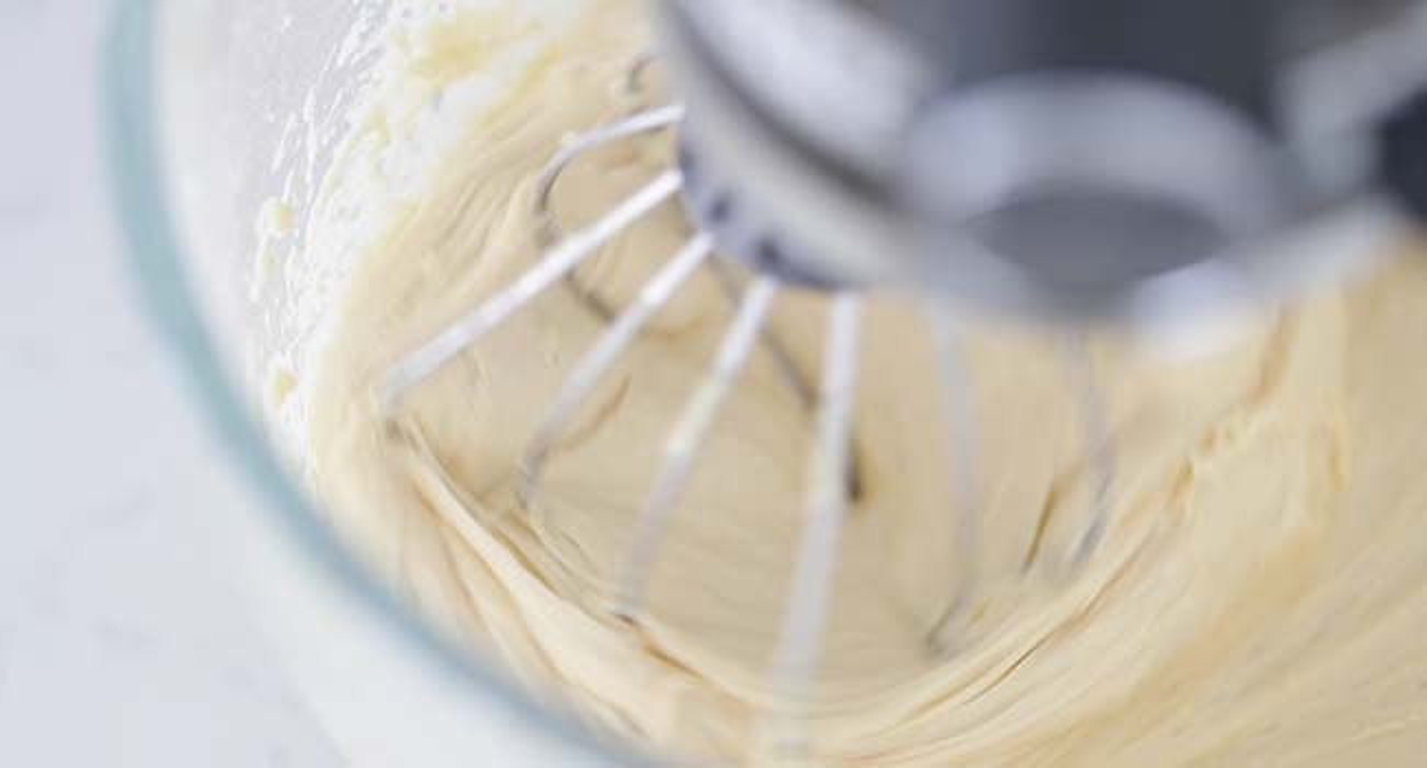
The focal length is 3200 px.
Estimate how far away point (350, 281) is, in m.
0.463
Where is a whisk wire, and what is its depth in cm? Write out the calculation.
Pixel: (819, 516)
Opposite edges: (789, 749), (850, 292)
Span in pixels = √((850 - 789)² + (749 - 292)²) = 461 px
True span ≈ 6.5 cm
Depth = focal length × true span / span in pixels = 3200 × 6.5 / 461 = 45.1 cm
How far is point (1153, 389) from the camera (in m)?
0.464
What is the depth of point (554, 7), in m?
0.484
